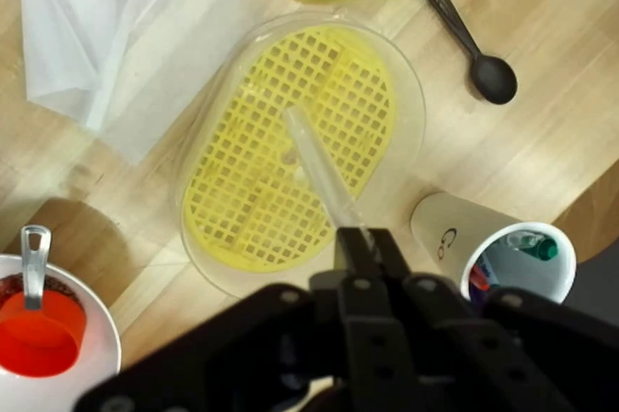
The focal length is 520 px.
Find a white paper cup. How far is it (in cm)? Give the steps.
Position in the image: (457, 229)
Edges: (413, 232), (573, 281)
Size in the image = sqrt((573 - 413)**2 + (281 - 232)**2) = 167 px
Physical size ~ 13.7 cm
Distance from the camera = focal length * physical size / size in the image = 520 * 13.7 / 167 = 42.7 cm
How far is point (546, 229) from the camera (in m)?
0.365
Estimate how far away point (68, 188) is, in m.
0.450
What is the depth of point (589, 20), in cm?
47.1
